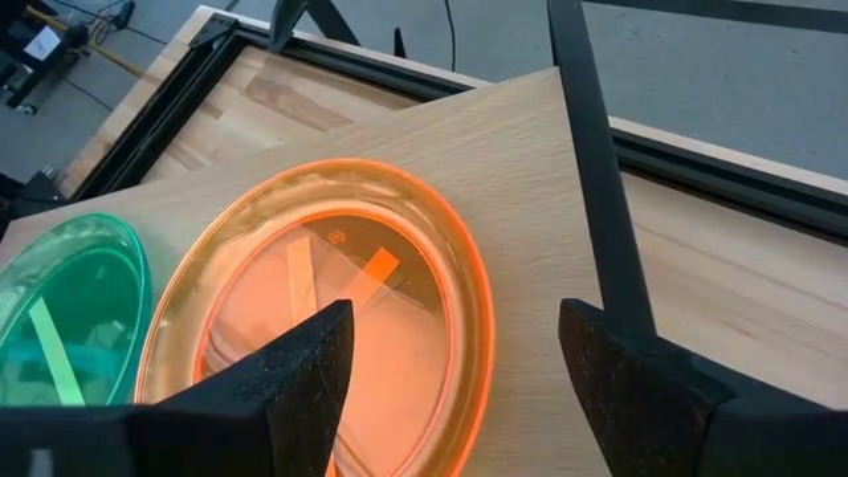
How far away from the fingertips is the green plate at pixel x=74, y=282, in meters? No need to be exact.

0.26 m

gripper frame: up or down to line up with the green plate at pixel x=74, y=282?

down

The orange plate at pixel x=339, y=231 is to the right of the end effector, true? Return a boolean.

false

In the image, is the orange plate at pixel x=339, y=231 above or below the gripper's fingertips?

above

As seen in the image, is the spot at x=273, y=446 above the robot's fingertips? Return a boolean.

false

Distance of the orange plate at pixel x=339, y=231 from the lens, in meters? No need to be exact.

0.20 m

